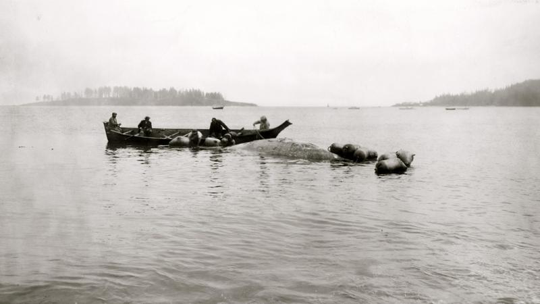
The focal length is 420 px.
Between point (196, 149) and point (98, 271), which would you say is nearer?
point (98, 271)

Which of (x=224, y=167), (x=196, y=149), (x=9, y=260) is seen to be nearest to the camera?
(x=9, y=260)

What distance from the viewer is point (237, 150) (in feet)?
83.9

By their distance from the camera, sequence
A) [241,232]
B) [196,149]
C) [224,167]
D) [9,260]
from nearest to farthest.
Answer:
[9,260] → [241,232] → [224,167] → [196,149]

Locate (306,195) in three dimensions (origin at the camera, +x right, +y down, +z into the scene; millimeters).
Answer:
(1089, 1312, 12695)

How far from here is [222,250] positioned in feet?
23.8

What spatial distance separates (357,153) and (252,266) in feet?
54.5

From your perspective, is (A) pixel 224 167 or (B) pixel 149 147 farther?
(B) pixel 149 147

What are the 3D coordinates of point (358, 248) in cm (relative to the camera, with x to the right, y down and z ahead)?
(156, 171, 745)

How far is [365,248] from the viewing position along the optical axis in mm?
7488

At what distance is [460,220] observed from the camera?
9945mm

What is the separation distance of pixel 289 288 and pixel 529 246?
5.21 meters

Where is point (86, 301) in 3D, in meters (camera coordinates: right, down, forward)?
(-2.26, 1.84, 5.17)

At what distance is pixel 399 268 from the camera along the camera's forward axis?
6.49m

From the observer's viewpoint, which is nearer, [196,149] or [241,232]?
[241,232]

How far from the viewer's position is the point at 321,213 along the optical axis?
10344 mm

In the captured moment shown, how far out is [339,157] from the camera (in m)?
23.2

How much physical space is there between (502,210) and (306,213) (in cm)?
544

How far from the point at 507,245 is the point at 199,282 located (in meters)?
5.90

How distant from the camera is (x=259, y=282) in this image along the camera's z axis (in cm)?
584

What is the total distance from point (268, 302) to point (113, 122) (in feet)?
96.2

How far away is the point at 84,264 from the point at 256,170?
480 inches

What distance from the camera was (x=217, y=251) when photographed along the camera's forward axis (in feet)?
23.6
